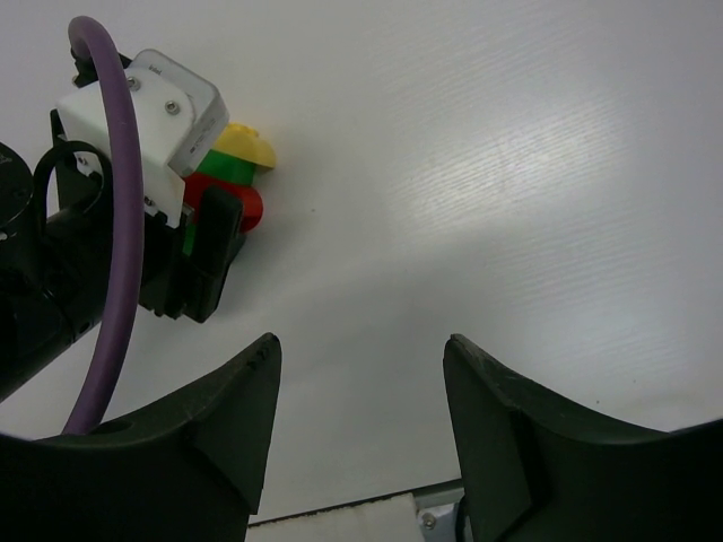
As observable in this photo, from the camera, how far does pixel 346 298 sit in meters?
0.35

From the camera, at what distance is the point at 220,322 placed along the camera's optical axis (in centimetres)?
37.4

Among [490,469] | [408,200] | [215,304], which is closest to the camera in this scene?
[490,469]

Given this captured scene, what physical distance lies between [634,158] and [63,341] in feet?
1.14

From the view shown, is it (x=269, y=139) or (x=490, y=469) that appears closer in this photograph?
(x=490, y=469)

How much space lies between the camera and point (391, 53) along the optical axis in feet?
1.04

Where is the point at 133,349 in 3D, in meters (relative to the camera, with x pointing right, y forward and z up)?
(-0.210, 0.397, -0.068)

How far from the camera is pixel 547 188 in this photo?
307mm

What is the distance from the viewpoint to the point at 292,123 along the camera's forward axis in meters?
0.34

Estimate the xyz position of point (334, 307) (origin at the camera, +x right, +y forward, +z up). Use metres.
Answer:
(-0.025, 0.351, -0.027)

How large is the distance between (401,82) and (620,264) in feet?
0.65

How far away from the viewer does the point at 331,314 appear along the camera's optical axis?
35.2 cm

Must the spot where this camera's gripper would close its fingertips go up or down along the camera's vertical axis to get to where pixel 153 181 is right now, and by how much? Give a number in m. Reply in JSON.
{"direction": "up", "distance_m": 0.065}

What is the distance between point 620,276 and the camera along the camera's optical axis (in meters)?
0.30

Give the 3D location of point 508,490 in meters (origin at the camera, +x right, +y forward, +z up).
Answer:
(0.027, 0.084, -0.041)

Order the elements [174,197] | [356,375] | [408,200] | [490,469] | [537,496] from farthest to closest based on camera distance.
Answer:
[356,375] → [408,200] → [174,197] → [490,469] → [537,496]

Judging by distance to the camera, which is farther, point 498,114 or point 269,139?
point 269,139

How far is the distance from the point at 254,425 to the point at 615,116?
300 mm

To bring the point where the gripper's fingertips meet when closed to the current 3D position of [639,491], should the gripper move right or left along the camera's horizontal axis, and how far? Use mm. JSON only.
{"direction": "right", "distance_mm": 33}

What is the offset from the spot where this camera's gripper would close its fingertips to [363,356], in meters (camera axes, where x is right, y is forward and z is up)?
(-0.001, 0.202, -0.042)

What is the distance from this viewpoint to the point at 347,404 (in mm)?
359

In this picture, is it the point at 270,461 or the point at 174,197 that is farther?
the point at 270,461

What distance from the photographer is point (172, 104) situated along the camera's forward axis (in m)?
0.19

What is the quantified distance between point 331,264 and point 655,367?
0.24m

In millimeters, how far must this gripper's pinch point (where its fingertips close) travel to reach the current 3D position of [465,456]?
49

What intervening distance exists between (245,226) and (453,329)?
17.8cm

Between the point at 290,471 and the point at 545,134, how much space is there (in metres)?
0.33
